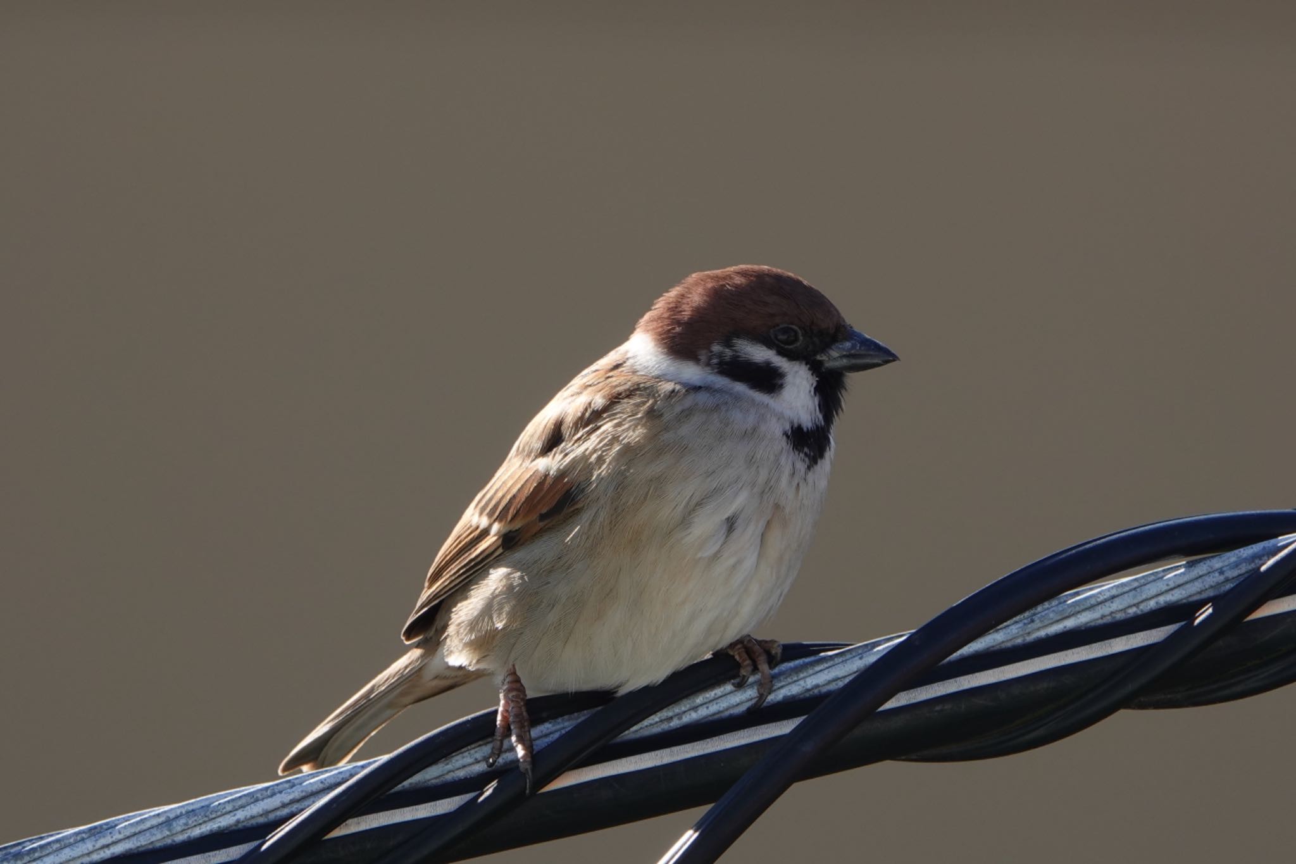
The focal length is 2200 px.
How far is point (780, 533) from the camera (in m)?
0.37
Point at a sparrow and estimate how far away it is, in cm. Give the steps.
Position in the image: (636, 514)
Opposite edges: (279, 768), (839, 318)
Apparent span = sqrt((839 - 279)^2 + (768 - 318)^2) = 718 px
Physical span: about 12.1 cm
Distance = focal length * physical span / apparent span = 2200 * 12.1 / 718 = 37.1 cm
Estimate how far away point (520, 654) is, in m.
0.36
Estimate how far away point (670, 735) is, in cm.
28.5
